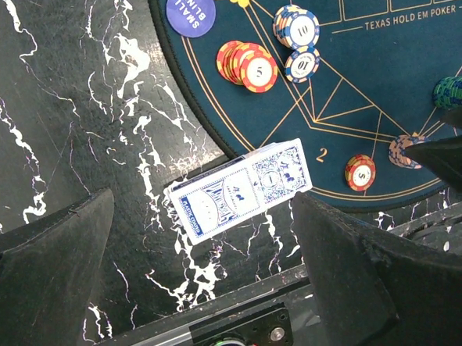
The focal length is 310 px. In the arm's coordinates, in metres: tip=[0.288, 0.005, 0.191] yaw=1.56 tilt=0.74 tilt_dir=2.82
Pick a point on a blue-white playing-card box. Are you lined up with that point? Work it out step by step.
Blue-white playing-card box: at (221, 197)
Spot straight below the gripper: (157, 148)
Gap right in the image ~ 0.065 m
Gap up in the image ~ -0.051 m
Image right, in the arm's axes = (cos(yaw), sin(yaw)) = (cos(1.56), sin(1.56)) = (0.011, 1.000)
Image up, in the arm's axes = (-sin(yaw), cos(yaw)) = (-1.000, 0.011)
Move = gap right * image right + gap up * image up = 0.065 * (0.011, 1.000) + (-0.051) * (-1.000, 0.011) = (0.052, 0.064) m
Target = tip + move = (0.288, 0.005) + (0.052, 0.064) = (0.340, 0.069) m
Length of the move = sqrt(0.052**2 + 0.064**2) = 0.082 m
Lined up (within 0.02 m)? 0.082 >= 0.02, so no
